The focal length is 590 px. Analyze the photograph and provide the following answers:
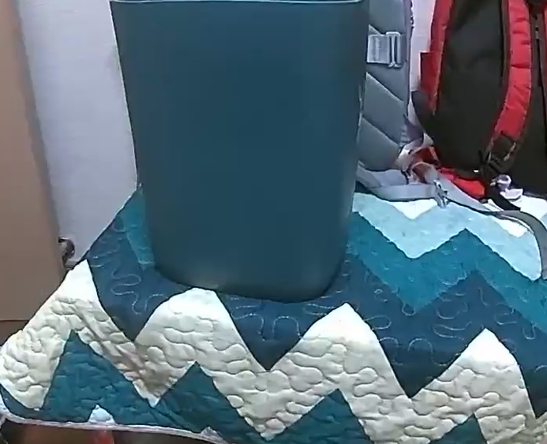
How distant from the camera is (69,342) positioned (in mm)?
594

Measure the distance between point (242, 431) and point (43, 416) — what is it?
0.771 ft

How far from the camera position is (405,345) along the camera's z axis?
1.744ft

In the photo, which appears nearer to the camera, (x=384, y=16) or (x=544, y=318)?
(x=544, y=318)

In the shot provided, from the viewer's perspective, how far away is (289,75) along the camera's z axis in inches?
18.02

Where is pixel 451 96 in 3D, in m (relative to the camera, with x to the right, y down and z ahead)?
(0.254, -0.183, 0.793)

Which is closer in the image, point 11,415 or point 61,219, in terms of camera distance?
point 11,415

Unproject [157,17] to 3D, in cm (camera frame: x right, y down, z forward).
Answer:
(-8.4, -16.7, 44.8)

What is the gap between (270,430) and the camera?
59.9cm

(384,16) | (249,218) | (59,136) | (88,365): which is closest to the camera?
(249,218)

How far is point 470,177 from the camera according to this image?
2.631 feet

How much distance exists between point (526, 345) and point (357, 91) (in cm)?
28.4

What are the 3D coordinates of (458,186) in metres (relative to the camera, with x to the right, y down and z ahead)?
(0.261, -0.058, 0.798)

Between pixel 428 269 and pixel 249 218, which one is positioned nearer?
pixel 249 218

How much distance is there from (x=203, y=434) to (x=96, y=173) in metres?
0.616

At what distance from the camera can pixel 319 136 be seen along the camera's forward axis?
19.28 inches

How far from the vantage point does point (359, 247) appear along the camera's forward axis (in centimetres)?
67.8

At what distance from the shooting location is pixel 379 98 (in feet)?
2.487

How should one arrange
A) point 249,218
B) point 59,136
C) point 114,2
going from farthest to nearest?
point 59,136 → point 249,218 → point 114,2

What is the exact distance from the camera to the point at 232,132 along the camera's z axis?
1.613 feet

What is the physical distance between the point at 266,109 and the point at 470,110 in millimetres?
427

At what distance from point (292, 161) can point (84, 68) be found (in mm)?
634

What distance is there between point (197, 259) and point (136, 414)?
214 millimetres
